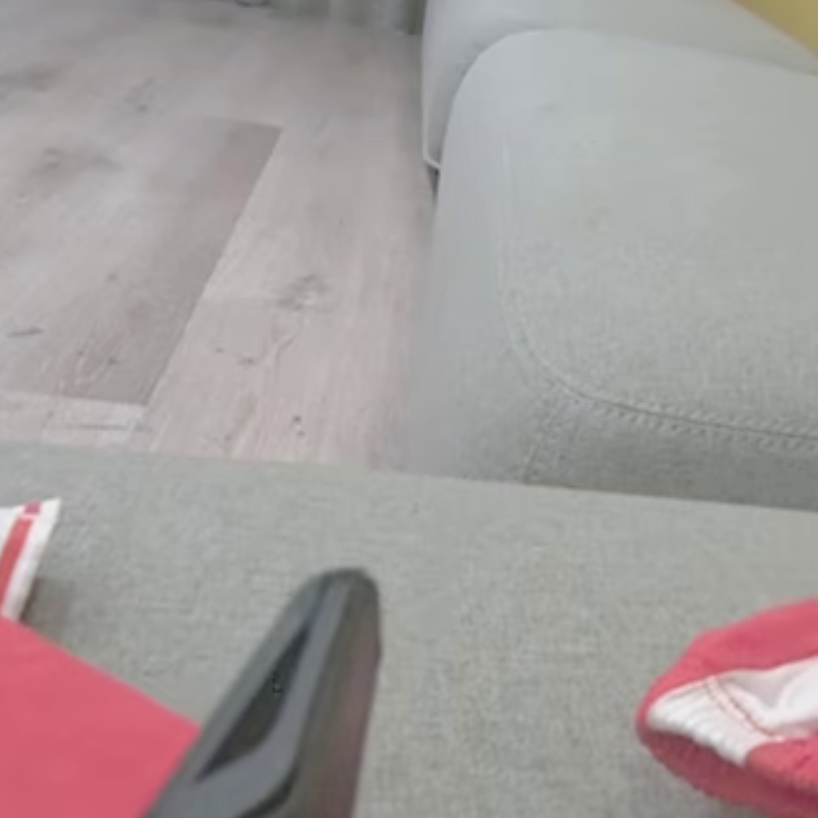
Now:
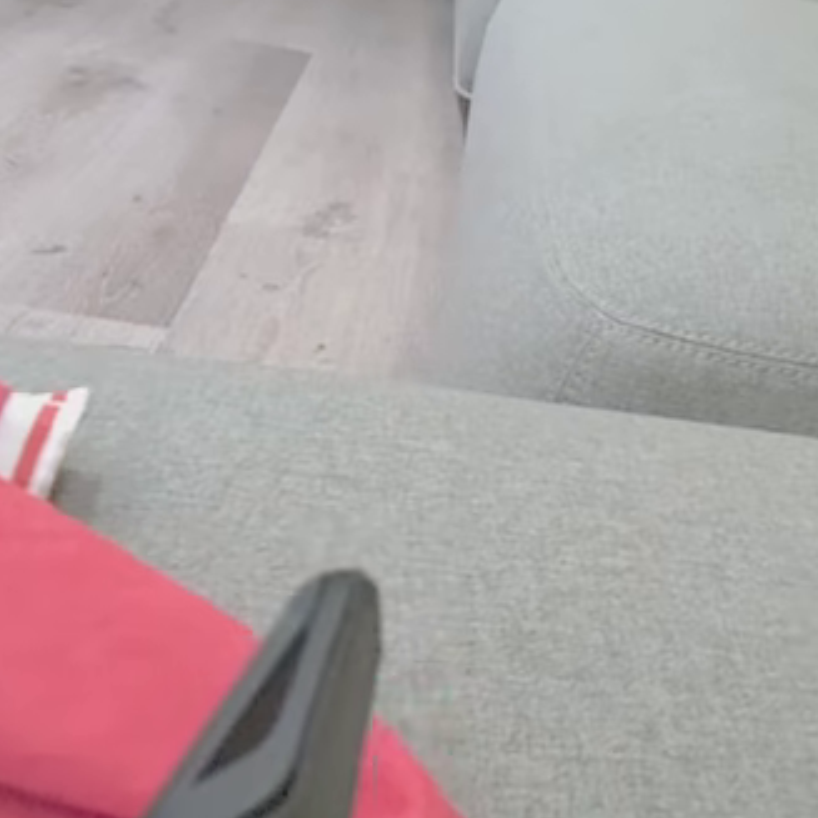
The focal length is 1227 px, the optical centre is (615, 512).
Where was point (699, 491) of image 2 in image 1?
[657, 573]
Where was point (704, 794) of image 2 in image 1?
out of view
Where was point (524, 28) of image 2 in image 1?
[488, 103]
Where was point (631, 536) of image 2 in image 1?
[591, 622]
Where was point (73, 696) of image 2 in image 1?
[47, 815]
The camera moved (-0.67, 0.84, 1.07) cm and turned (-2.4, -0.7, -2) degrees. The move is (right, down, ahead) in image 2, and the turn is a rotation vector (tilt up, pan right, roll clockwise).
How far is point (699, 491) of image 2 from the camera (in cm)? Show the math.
Match in image 1: (657, 573)
Lens distortion: small
Without the rotation = (657, 573) rotated by (2.4, 0.7, 2) degrees = (671, 523)
Disparity in y = 523 - 491 = 32 px
Pixels from centre = 523 - 512 = 11 px
Depth = (focal length * move down - pixels from centre * move ahead) / disparity = (1227 * 0.84 - 11 * 1.07) / 32 = (1030.68 - 11.77) / 32 = 1018.91 / 32 = 31.8 cm
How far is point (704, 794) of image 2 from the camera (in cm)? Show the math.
Match in image 1: out of view, so can't triangulate
Depth by eye ~ 21.7 cm
